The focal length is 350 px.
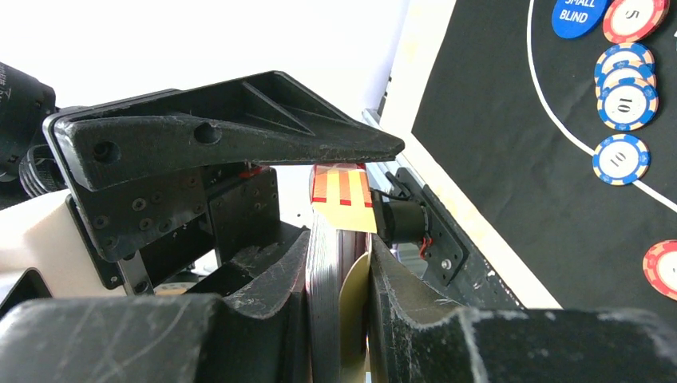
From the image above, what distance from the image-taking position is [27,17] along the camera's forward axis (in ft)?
1.55

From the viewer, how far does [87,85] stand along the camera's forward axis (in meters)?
0.55

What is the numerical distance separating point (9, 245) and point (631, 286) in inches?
14.73

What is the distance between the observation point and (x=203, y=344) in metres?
0.03

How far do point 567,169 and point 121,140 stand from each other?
0.34 metres

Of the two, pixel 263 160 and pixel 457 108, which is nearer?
pixel 263 160

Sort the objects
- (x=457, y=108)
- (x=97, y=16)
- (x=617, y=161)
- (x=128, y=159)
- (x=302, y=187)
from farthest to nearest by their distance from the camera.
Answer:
1. (x=302, y=187)
2. (x=97, y=16)
3. (x=457, y=108)
4. (x=617, y=161)
5. (x=128, y=159)

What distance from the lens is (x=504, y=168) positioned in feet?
1.25

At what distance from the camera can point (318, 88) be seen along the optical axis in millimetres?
660

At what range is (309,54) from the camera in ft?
2.01

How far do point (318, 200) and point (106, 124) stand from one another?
0.07 metres

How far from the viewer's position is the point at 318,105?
6.64 inches

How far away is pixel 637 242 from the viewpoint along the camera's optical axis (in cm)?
26.2

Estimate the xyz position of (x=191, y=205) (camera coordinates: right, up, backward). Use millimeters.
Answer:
(-71, -4, -160)

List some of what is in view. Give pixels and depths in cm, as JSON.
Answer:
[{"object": "blue small blind disc", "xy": [576, 16], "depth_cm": 29.5}]

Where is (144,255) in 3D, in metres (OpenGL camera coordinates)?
(-0.092, -0.027, -0.158)

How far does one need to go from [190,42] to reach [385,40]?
0.33m

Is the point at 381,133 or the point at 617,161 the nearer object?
the point at 381,133
